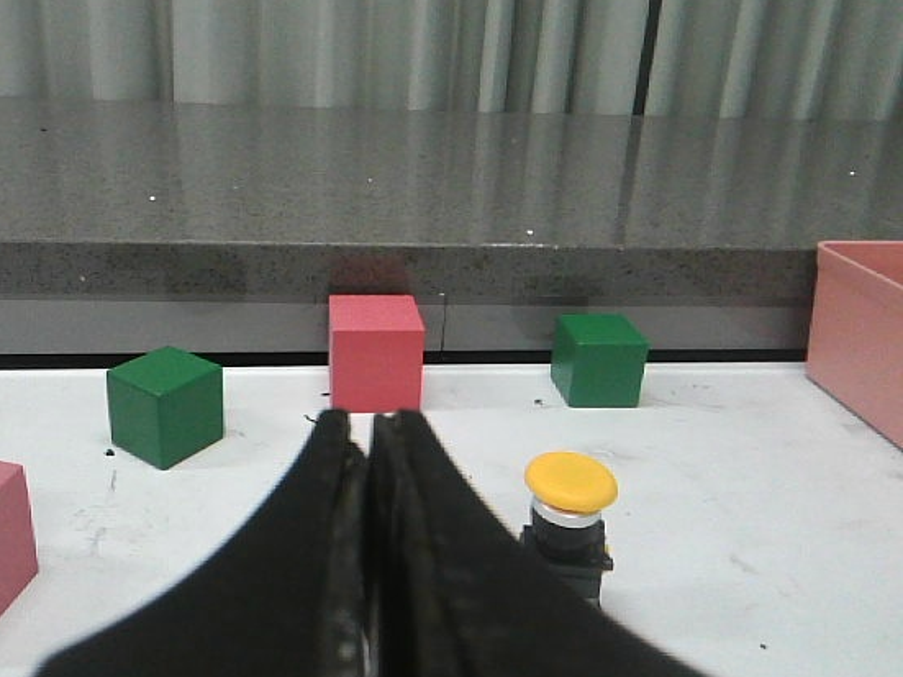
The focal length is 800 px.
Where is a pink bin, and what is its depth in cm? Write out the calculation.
Location: (857, 313)
Edge pixels: (855, 241), (855, 410)
Size in the image = 410 - 241 = 169 px
True size ≈ 12.0 cm
Depth = focal length × true size / size in the image = 800 × 12.0 / 169 = 56.8 cm
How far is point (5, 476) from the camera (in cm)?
35.4
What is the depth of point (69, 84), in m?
1.124
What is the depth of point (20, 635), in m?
0.347
